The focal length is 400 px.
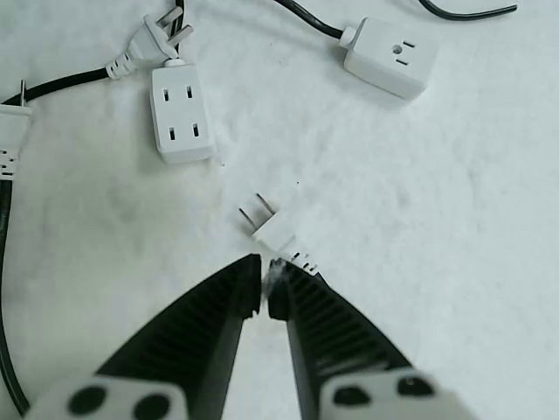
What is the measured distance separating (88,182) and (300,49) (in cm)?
14.1

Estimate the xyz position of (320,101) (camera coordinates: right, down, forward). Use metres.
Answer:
(0.027, -0.061, 0.232)

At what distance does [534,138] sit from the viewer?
242 millimetres

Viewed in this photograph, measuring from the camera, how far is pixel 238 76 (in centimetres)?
23.0

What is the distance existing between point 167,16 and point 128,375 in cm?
20.5

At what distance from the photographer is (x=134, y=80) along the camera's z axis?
0.223 meters

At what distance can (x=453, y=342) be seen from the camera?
8.58 inches

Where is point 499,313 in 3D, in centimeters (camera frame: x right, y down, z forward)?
(12.6, 6.0, 22.3)

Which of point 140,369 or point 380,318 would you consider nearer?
point 140,369

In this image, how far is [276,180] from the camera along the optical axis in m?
0.222

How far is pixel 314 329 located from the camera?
0.099 metres

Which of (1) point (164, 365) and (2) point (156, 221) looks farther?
(2) point (156, 221)

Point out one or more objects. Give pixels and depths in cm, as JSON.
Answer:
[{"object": "two-prong plug", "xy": [272, 230], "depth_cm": 21.1}]

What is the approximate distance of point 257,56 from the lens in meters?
0.233

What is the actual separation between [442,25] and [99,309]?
258 mm

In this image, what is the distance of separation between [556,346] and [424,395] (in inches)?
8.03

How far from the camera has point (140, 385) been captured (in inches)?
2.99

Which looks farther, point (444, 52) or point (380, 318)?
point (444, 52)
